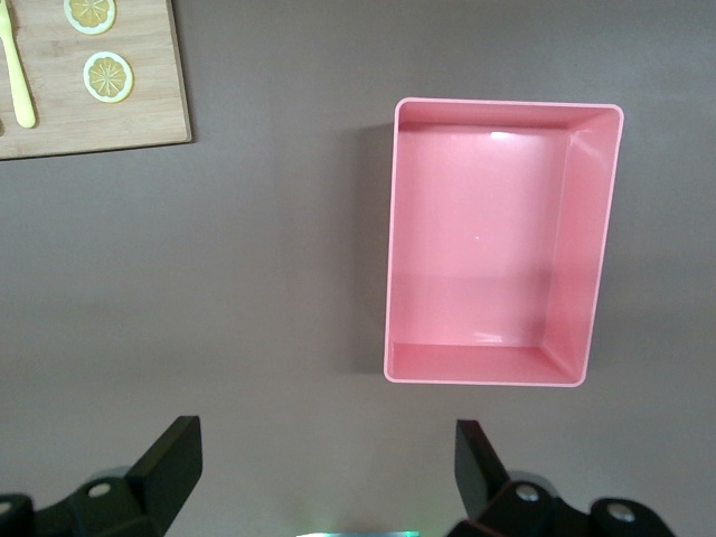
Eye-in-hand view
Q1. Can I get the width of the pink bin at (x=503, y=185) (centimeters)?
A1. Approximately 25.2 cm.

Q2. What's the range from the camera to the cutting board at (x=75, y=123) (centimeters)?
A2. About 53.9 cm from the camera.

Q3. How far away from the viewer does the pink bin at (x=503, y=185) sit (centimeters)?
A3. Its depth is about 56.5 cm.

